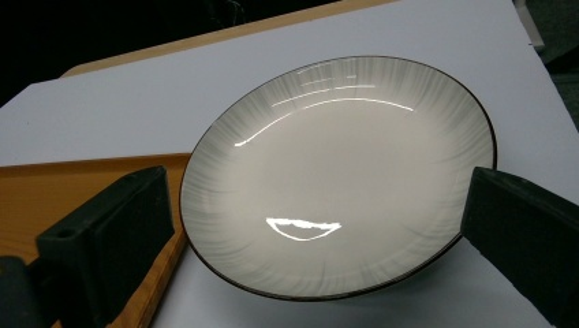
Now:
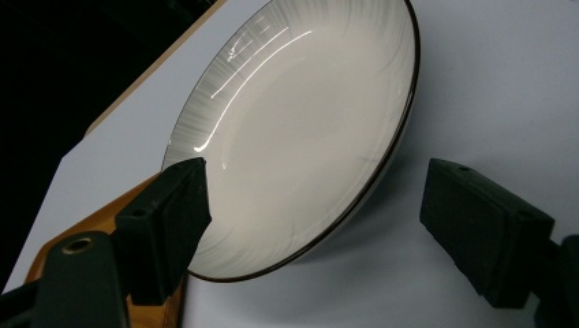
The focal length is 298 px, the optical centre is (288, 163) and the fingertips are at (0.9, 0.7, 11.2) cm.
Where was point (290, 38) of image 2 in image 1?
[352, 96]
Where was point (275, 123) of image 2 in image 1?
[315, 159]
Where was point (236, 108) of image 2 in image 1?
[280, 129]
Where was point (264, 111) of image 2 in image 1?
[306, 144]
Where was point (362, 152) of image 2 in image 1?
[414, 225]
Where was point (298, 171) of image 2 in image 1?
[333, 212]
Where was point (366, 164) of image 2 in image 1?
[418, 238]
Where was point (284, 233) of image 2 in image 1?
[314, 267]
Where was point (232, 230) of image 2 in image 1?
[251, 242]
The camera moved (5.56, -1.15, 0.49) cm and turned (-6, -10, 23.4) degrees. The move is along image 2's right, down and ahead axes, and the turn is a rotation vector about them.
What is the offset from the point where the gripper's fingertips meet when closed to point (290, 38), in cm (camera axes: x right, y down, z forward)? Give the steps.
In image 1: (352, 96)
Lens distortion: small
With the camera's turn undone = (352, 96) rotated by (6, 10, -23.4) degrees = (369, 26)
Parallax in x = 369 - 290 = 79 px
Pixels from centre = 369 - 288 = 81 px
Depth = (focal length * move right - pixels from centre * move ahead) / parallax = (298 * 5.56 - 81 * 0.49) / 79 = (1656.88 - 39.69) / 79 = 1617.19 / 79 = 20.5 cm
Right of the camera = (x - centre x) * depth / focal length = (290 - 288) * 20.5 / 298 = 0.1 cm
Down from the camera = (y - centre y) * depth / focal length = (38 - 163) * 20.5 / 298 = -8.6 cm
Offset = (right, down, depth) - fingertips = (0.1, -8.6, 20.5) - (0.9, 0.7, 11.2) = (-0.8, -9.3, 9.3) cm
Between the fingers? no
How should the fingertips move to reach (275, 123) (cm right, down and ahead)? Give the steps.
In image 1: (315, 159)
Lens distortion: small
With the camera's turn undone = (315, 159) rotated by (6, 10, -23.4) degrees = (357, 106)
Parallax in x = 357 - 275 = 82 px
Pixels from centre = 357 - 288 = 69 px
Depth = (focal length * move right - pixels from centre * move ahead) / parallax = (298 * 5.56 - 69 * 0.49) / 82 = (1656.88 - 33.81) / 82 = 1623.07 / 82 = 19.8 cm
Right of the camera = (x - centre x) * depth / focal length = (275 - 288) * 19.8 / 298 = -0.9 cm
Down from the camera = (y - centre y) * depth / focal length = (123 - 163) * 19.8 / 298 = -2.7 cm
Offset = (right, down, depth) - fingertips = (-0.9, -2.7, 19.8) - (0.9, 0.7, 11.2) = (-1.8, -3.4, 8.6) cm
Between the fingers? no
